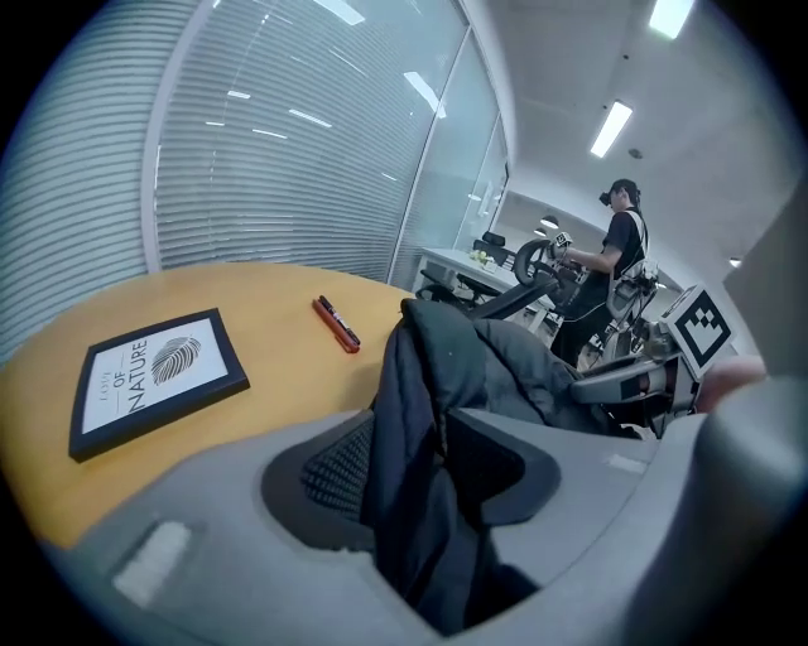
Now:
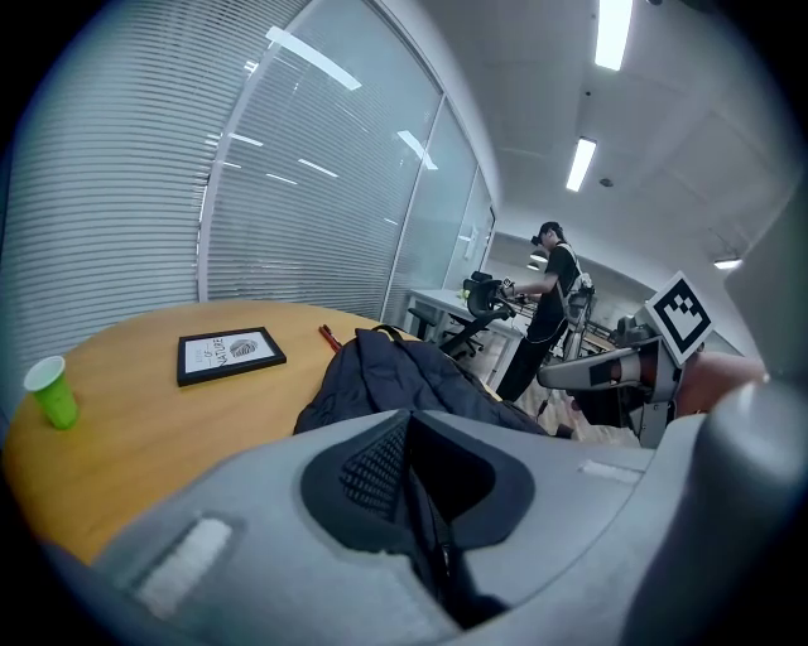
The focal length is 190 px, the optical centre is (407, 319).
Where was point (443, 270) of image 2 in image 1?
[455, 229]
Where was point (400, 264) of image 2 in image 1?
[410, 222]
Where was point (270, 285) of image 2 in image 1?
[245, 242]
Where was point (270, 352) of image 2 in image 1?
[221, 367]
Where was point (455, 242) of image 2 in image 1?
[468, 201]
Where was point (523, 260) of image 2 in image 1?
[531, 224]
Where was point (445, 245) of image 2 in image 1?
[457, 203]
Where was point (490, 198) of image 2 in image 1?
[507, 154]
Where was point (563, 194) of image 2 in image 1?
[586, 159]
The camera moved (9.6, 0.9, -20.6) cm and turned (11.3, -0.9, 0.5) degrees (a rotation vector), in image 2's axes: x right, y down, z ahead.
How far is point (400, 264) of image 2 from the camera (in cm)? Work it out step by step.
Match in image 1: (410, 222)
Lens distortion: too large to triangulate
Depth ≈ 140.5 cm
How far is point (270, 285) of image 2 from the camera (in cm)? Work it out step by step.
Match in image 1: (245, 242)
Lens distortion: too large to triangulate
Depth ≈ 69.9 cm
